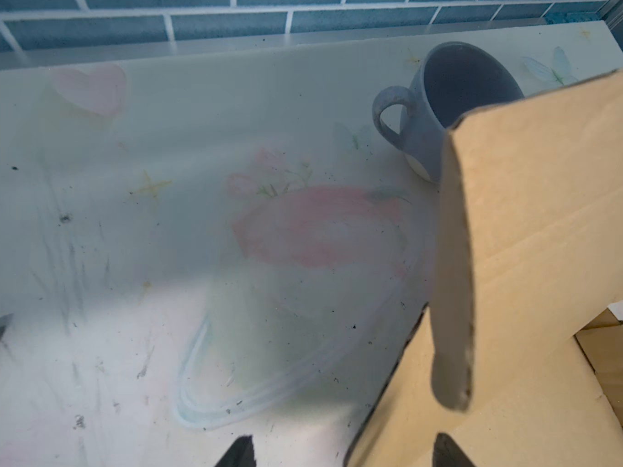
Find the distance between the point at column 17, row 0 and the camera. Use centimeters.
27.6 cm
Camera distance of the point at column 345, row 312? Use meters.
0.263 m
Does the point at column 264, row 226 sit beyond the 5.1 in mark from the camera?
Yes
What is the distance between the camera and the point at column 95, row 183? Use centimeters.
26.1 cm
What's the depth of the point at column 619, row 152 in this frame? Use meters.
0.087 m
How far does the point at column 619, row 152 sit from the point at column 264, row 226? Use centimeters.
23.2 cm
